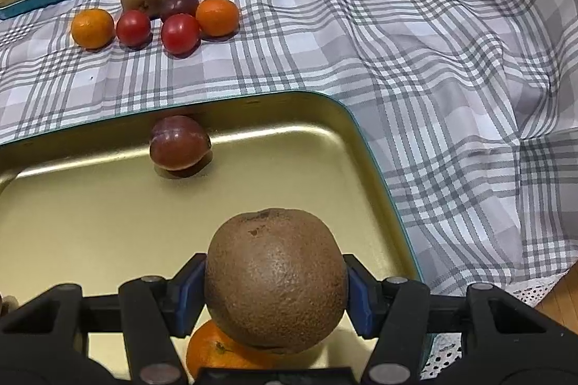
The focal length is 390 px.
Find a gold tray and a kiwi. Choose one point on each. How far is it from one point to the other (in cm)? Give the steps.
Gold tray: pixel (76, 204), depth ≈ 25.9 cm
Kiwi: pixel (276, 285), depth ≈ 10.6 cm
Offset in the image plane ≈ 14.8 cm
Depth offset = 25.9 − 10.6 = 15.3 cm
Total distance = √(offset in the image plane² + depth offset²) = √(14.8² + 15.3²) = 21.3 cm
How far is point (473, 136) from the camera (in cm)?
25.7
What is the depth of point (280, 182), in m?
0.27
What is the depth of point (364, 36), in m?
0.33
